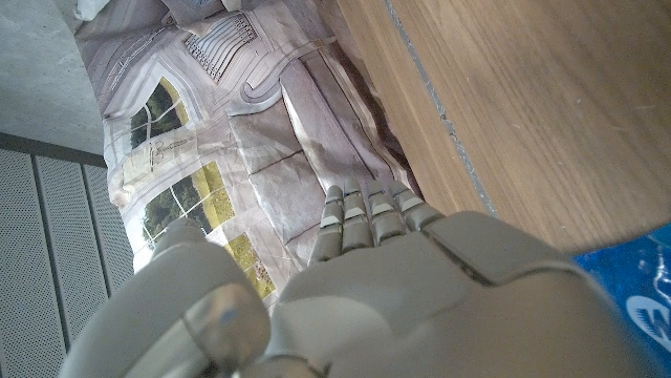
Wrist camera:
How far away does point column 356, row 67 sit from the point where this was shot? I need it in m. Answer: Approx. 0.601 m.
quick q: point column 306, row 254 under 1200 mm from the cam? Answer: Yes.
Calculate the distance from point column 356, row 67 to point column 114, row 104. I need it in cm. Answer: Approx. 76.4 cm.
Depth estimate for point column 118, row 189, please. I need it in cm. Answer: Approx. 64.4 cm.
